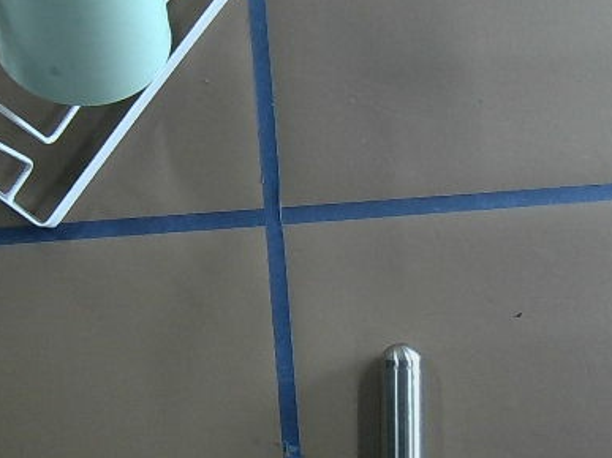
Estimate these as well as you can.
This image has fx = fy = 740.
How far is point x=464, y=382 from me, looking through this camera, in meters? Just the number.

0.41

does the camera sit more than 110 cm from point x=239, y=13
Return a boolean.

False

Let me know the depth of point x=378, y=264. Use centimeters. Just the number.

41

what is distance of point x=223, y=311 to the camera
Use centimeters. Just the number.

41

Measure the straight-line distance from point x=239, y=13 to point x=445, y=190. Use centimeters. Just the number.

15

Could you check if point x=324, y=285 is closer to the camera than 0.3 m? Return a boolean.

False

